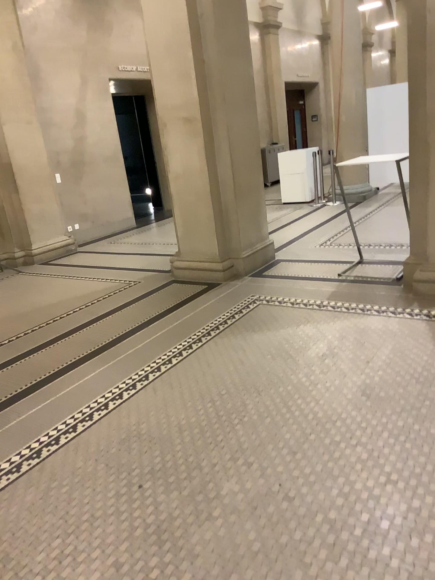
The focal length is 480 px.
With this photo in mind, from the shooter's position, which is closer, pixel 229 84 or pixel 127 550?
pixel 127 550

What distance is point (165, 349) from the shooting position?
369 centimetres

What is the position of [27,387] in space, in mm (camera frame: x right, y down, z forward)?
(-1327, 728, 3375)

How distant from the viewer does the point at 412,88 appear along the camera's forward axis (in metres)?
3.91

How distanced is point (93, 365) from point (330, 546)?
7.51 ft

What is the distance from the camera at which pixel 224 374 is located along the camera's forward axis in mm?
3195

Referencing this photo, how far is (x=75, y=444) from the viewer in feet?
8.63

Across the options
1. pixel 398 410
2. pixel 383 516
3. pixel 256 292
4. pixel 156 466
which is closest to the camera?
pixel 383 516

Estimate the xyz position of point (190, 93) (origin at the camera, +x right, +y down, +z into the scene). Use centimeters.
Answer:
(-26, -190, 480)

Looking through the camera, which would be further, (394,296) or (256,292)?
(256,292)

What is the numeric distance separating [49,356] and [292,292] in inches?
87.1

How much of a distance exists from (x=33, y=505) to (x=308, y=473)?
126 cm

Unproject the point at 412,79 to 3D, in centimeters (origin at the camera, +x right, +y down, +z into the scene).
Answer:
(157, -164, 387)

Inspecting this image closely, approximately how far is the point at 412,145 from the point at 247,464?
3.15 m

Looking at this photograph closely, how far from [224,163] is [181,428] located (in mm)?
3083

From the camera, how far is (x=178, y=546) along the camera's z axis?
1890 mm

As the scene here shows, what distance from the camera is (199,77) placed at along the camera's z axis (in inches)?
187

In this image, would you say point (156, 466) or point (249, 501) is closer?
point (249, 501)

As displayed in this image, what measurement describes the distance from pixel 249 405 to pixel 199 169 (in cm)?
292

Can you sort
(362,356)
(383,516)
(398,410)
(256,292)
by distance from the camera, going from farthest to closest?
(256,292), (362,356), (398,410), (383,516)

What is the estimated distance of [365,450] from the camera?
2273 millimetres

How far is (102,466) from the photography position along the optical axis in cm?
242

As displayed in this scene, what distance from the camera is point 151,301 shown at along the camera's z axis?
4.80 m
